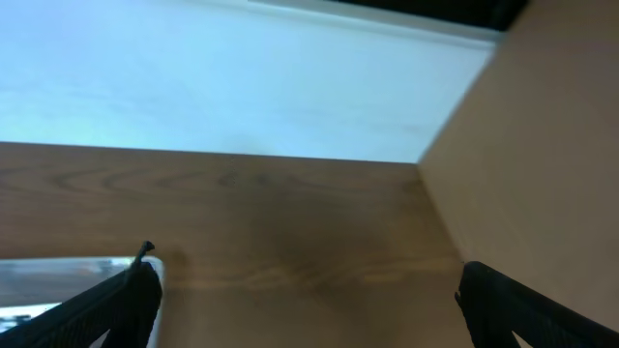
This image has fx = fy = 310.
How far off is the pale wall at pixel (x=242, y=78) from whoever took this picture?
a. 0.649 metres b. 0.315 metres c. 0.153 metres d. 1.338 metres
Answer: a
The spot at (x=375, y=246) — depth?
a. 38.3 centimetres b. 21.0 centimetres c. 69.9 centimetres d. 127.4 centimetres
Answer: c
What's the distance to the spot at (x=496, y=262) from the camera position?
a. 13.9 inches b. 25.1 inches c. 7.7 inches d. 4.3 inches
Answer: b
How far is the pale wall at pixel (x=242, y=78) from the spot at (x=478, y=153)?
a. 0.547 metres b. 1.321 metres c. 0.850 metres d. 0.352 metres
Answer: a
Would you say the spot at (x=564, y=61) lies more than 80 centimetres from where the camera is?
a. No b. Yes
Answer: a
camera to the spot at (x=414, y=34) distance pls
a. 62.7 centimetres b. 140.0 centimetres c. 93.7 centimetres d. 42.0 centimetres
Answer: a
